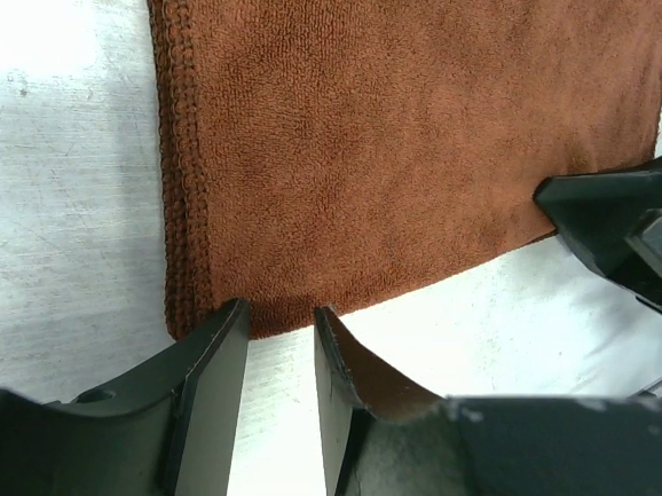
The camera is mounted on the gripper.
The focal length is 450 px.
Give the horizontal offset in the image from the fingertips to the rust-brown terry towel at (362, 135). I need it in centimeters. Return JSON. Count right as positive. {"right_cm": 2.8}
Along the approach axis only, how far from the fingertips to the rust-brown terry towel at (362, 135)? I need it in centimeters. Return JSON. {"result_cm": 4.8}
